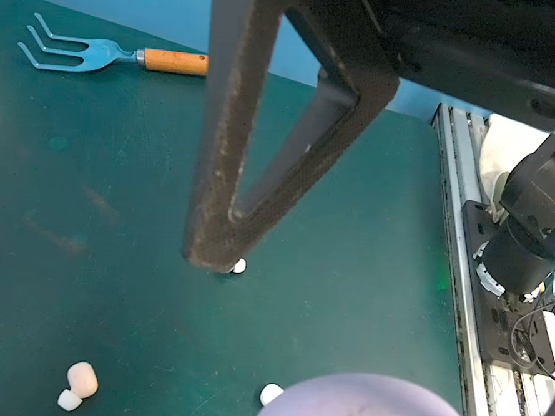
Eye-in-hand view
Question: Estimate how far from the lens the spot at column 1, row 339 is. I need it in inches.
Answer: 12.0in

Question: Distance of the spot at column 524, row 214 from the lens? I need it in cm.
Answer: 32.9cm

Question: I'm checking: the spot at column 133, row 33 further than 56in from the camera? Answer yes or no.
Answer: no

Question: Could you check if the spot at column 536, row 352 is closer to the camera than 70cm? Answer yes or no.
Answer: yes

